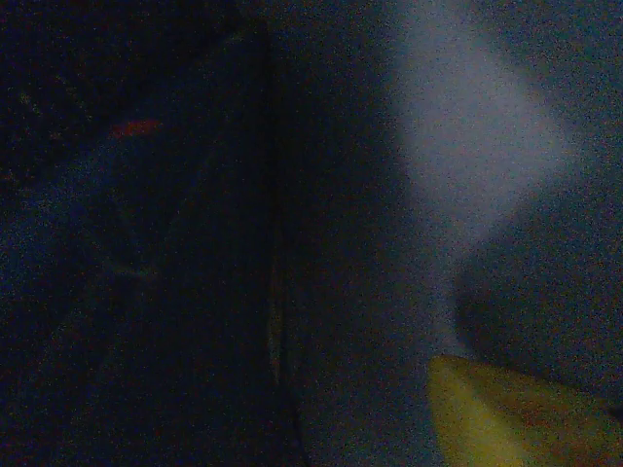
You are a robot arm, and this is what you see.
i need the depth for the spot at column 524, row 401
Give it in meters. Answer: 0.069 meters
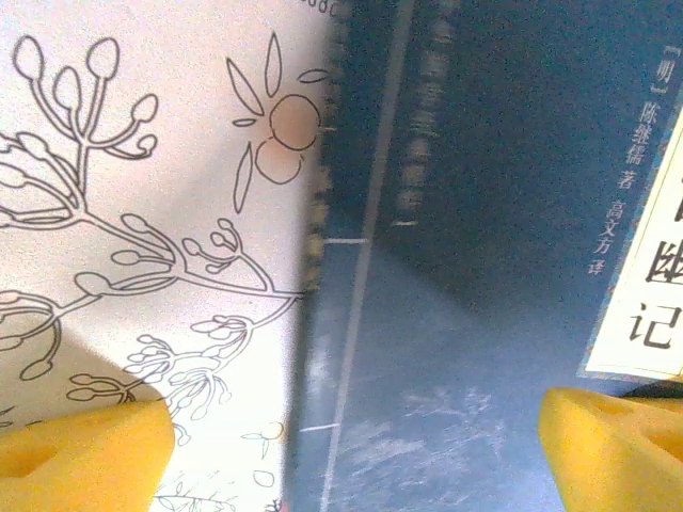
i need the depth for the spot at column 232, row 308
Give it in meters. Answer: 0.089 meters
